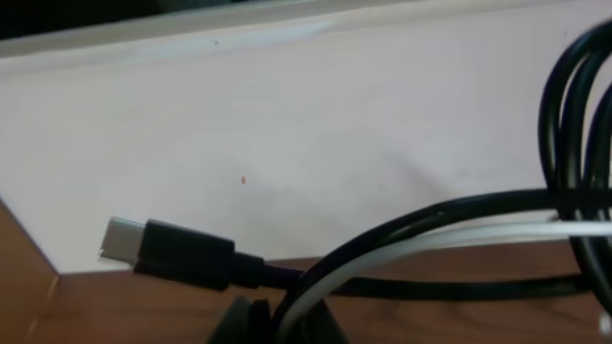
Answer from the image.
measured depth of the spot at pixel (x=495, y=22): 436 millimeters.
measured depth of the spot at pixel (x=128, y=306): 634 millimeters.
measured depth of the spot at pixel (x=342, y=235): 636 millimeters.
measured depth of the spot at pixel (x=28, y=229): 622 millimeters.
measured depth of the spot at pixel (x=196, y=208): 597 millimeters.
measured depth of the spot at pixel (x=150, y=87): 473 millimeters.
